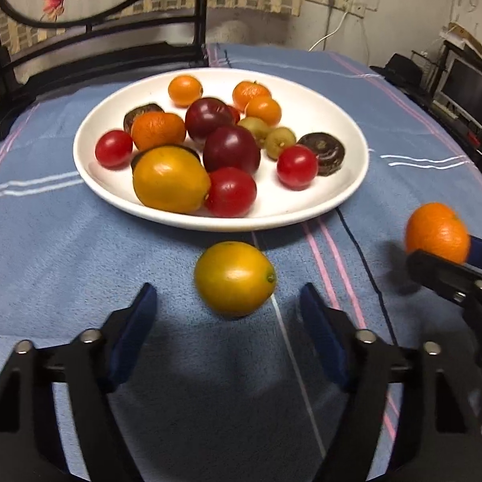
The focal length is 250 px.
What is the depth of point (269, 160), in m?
0.201
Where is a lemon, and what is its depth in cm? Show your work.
Location: (234, 275)
Edge pixels: (206, 250), (260, 305)
Span in the image = √((260 − 206)² + (305 − 250)²) = 77 px
Physical span ≈ 3.6 cm
Distance = focal length × physical span / span in the image = 250 × 3.6 / 77 = 11.7 cm
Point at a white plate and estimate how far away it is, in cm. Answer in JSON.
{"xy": [307, 112], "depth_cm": 24.7}
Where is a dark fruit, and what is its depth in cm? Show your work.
Location: (231, 146)
Edge pixels: (203, 148), (260, 150)
Span in the image = √((260 − 203)² + (150 − 148)²) = 57 px
Physical span ≈ 3.8 cm
Distance = focal length × physical span / span in the image = 250 × 3.8 / 57 = 16.7 cm
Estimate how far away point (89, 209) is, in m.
0.166
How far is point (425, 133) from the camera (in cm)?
29.4
